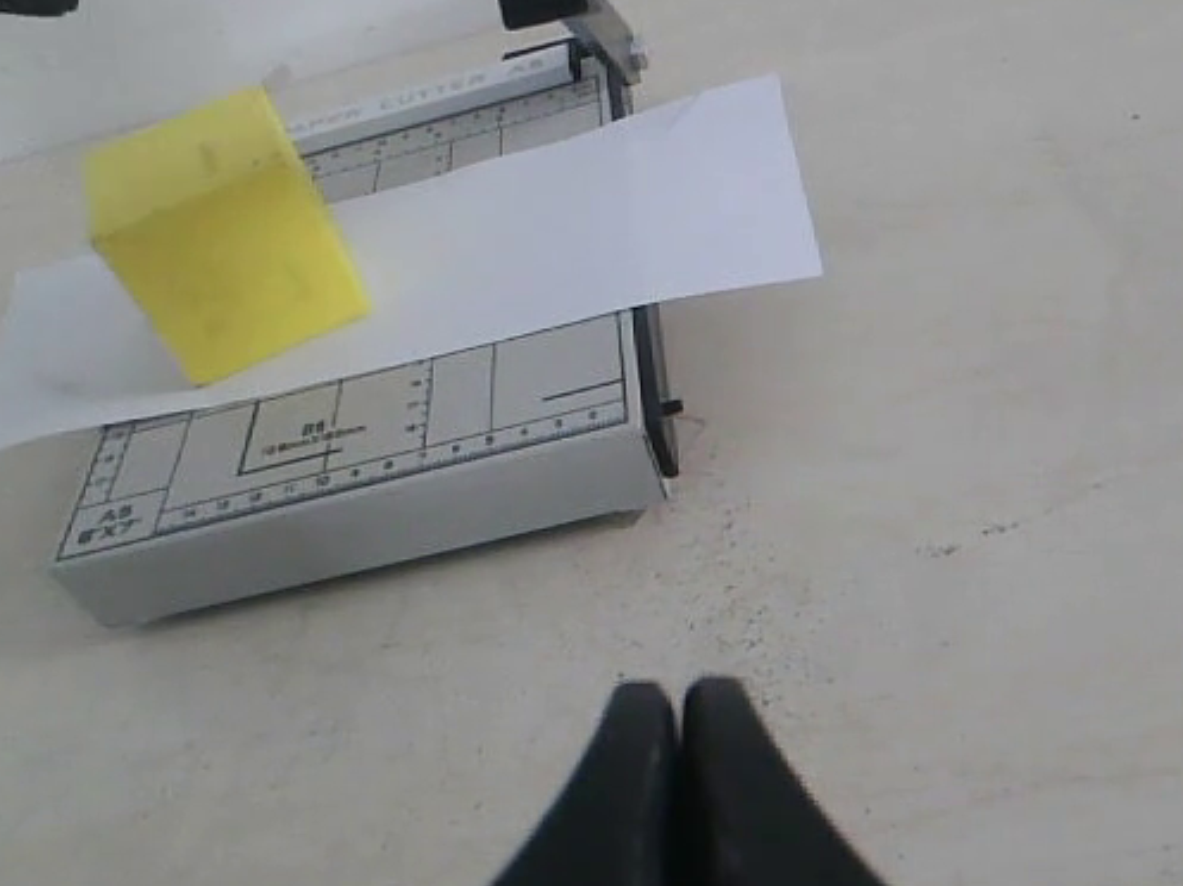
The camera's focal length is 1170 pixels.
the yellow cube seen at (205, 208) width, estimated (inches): 2.5
